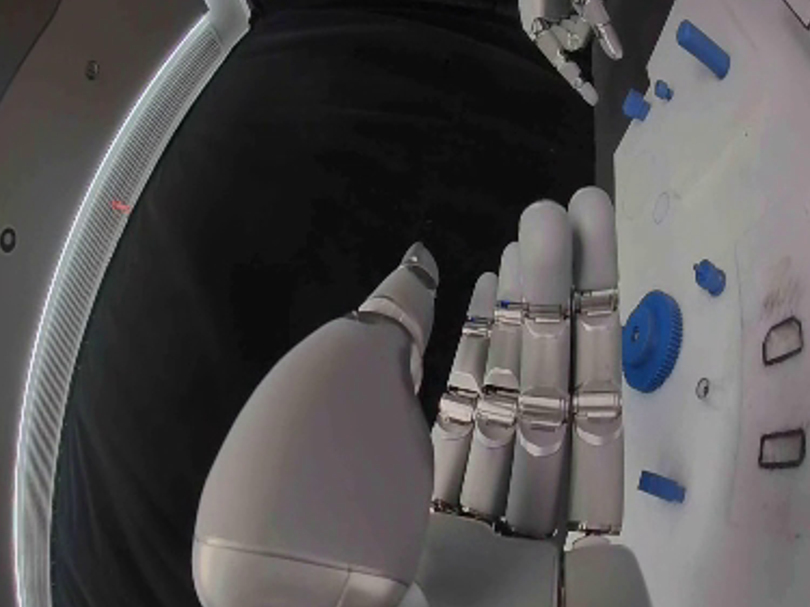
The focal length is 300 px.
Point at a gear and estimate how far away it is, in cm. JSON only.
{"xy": [649, 340], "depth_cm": 15.9}
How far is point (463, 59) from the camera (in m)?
0.775
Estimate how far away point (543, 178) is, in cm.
67.2
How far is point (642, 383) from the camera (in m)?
0.165
